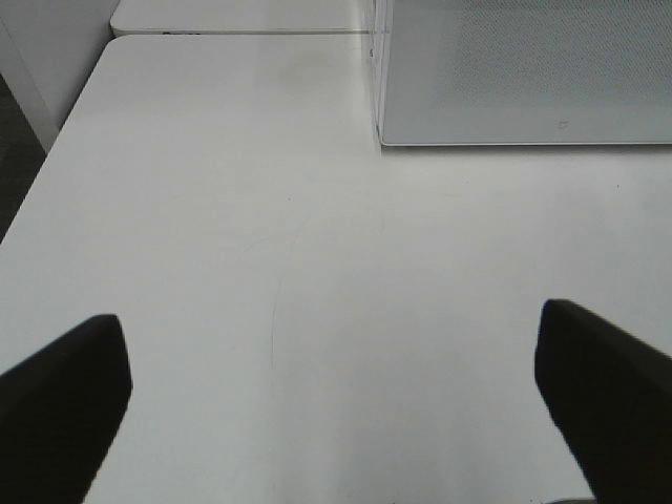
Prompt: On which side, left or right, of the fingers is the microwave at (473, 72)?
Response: right

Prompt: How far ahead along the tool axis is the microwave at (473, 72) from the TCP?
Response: Approx. 38.8 cm.

